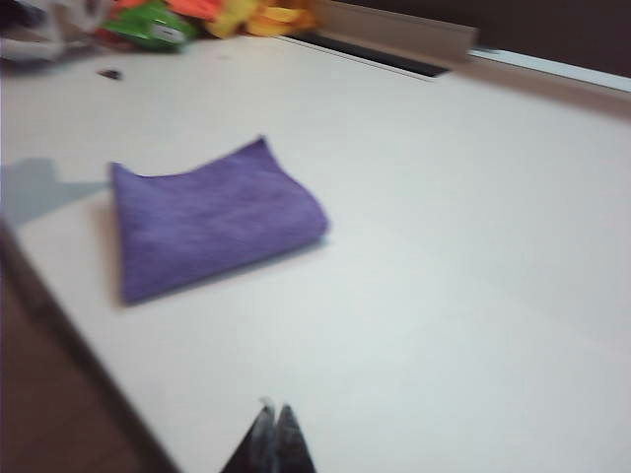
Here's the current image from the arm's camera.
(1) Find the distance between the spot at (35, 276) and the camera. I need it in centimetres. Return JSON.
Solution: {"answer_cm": 32.6}
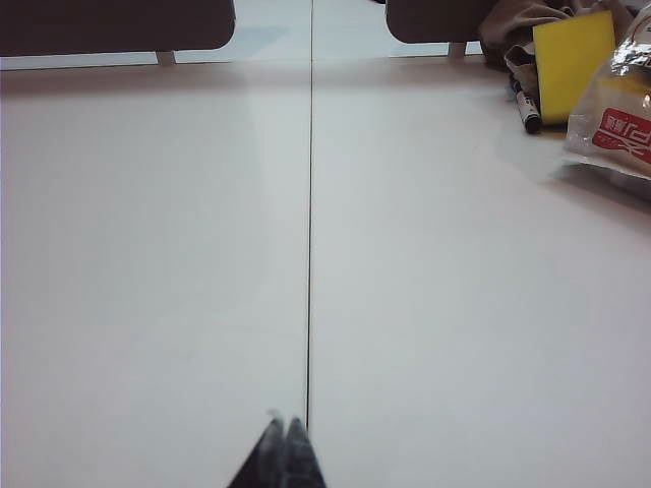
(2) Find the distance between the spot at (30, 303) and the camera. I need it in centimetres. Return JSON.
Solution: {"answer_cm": 28.0}
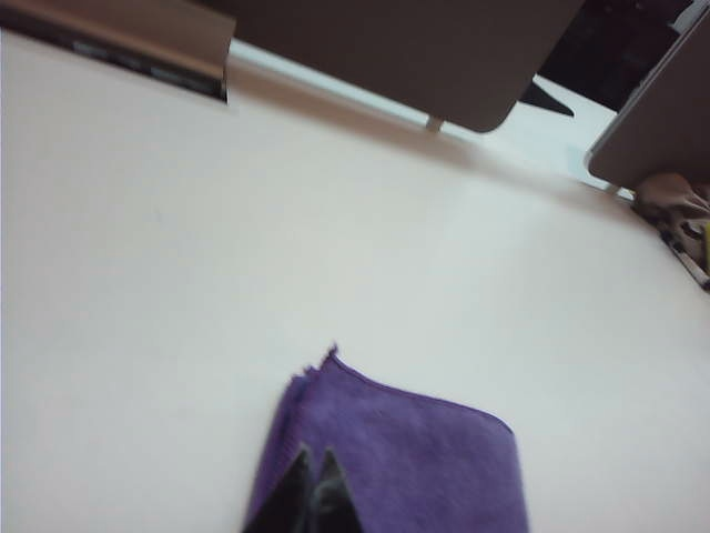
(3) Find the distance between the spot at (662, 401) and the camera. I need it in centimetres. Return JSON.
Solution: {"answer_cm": 47.6}
